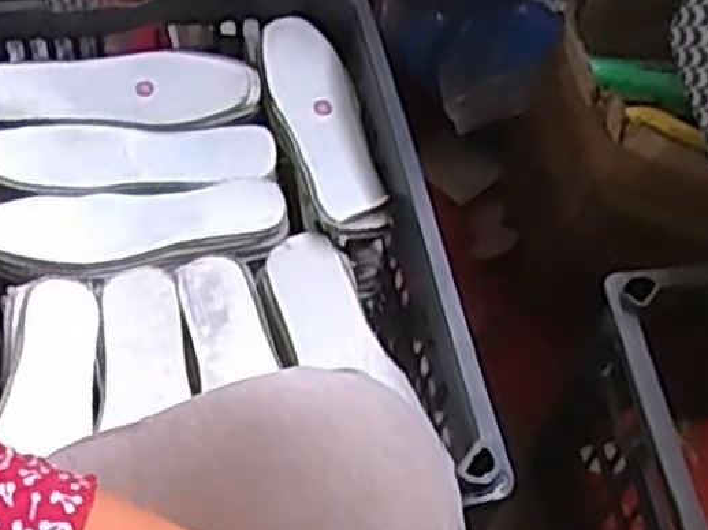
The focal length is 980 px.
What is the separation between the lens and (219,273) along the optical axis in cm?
73.5

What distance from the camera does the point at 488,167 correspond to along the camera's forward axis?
3.530 ft

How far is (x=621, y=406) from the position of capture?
0.718m

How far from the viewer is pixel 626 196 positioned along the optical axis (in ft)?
2.669

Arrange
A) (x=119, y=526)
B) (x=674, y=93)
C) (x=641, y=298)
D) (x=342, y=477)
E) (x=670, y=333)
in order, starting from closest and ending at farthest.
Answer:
1. (x=119, y=526)
2. (x=342, y=477)
3. (x=641, y=298)
4. (x=670, y=333)
5. (x=674, y=93)

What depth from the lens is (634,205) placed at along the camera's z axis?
81.4 cm

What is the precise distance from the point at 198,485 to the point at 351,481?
0.183 ft

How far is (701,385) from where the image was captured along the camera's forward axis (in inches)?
32.53

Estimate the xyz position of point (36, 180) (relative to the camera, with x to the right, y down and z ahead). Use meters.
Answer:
(-0.251, -0.066, 0.768)

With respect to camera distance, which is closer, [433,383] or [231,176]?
[433,383]

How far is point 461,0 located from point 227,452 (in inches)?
26.01

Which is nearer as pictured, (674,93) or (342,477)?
(342,477)

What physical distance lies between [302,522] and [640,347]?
0.366m

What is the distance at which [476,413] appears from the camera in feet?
1.961

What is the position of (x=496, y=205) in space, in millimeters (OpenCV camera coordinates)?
(149, -61, 1049)

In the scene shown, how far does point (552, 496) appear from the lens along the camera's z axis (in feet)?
2.707

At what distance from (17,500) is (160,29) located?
60.9cm

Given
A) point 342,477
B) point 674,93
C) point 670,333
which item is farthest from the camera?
point 674,93

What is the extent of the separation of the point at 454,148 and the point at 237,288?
0.418 metres

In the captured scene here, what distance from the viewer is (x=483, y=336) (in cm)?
95.3

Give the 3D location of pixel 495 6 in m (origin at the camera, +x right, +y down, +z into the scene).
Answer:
(0.125, -0.229, 0.909)

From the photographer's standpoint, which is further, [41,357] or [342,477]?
[41,357]

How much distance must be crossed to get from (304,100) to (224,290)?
0.185 metres
